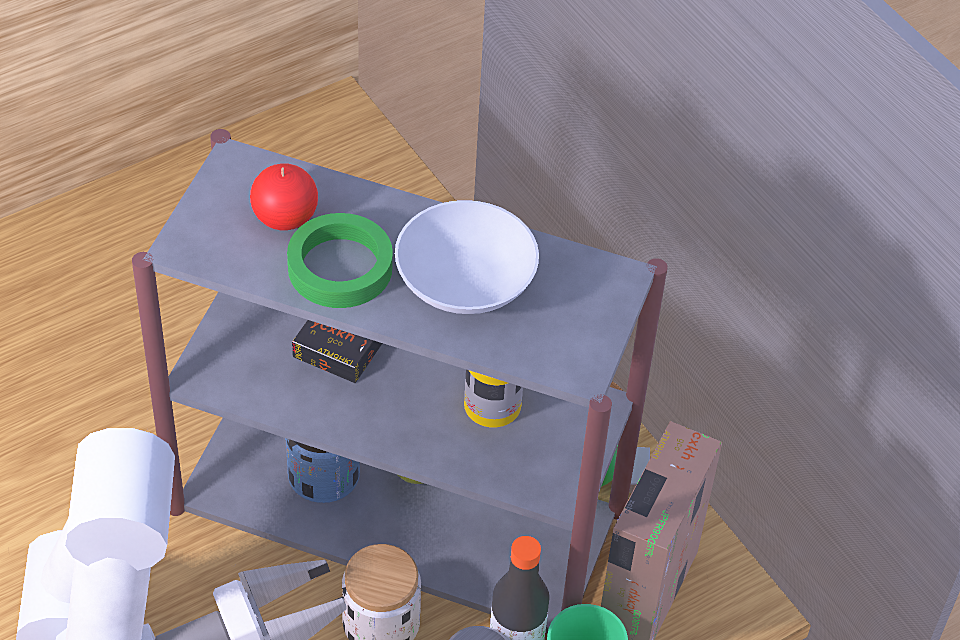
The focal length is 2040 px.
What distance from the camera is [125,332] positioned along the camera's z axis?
8.289ft

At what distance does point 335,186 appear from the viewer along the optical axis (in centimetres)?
209.5

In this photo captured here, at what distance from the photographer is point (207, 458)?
239.6cm

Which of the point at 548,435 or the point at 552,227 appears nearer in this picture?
the point at 548,435

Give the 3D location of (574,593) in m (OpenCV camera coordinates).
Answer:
(0.101, 0.293, 2.179)

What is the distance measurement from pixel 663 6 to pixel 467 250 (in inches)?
23.45

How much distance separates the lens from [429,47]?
3899mm

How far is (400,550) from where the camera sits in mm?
2219

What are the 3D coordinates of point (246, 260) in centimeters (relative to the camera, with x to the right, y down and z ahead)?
(-23.3, -5.9, 202.8)

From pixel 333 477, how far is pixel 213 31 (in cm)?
64.9

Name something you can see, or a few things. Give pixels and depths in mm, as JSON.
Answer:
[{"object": "box", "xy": [660, 530], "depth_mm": 2109}, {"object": "jar", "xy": [381, 594], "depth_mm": 2183}]

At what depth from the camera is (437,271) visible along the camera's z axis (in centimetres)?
202.3

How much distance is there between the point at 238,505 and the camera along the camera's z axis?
7.730 feet

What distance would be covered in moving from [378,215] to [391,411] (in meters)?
0.233

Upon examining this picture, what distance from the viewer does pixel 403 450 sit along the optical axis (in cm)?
215.2

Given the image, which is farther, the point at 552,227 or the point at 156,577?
the point at 552,227

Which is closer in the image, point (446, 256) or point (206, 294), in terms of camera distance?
point (446, 256)

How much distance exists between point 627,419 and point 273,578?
1.363 feet
